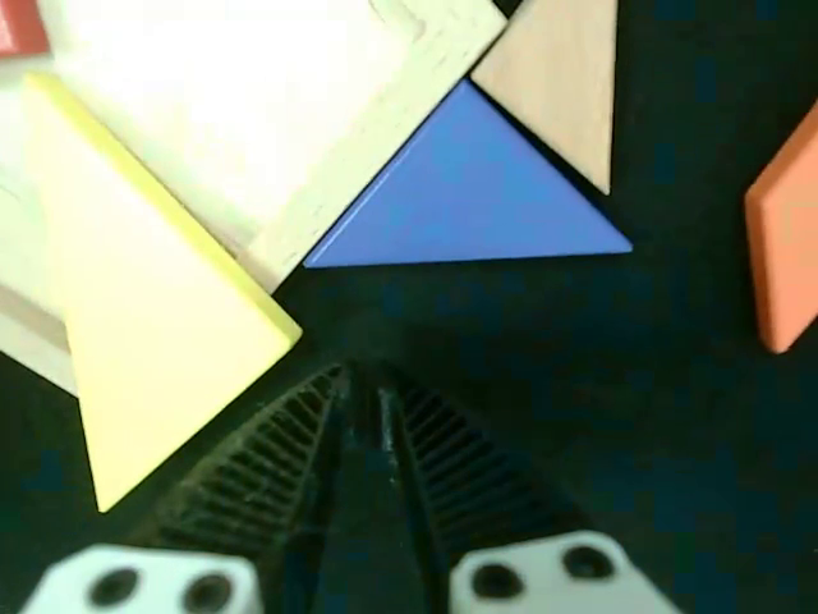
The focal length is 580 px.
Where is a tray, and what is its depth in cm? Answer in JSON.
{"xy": [385, 142], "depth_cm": 11.1}
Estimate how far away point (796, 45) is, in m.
0.107
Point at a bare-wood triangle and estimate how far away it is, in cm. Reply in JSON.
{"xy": [556, 77], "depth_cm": 10.3}
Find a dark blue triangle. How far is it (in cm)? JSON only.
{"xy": [473, 192], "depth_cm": 11.2}
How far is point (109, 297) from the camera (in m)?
0.126
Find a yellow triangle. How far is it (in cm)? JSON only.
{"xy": [142, 321], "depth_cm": 12.8}
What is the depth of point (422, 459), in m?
0.098
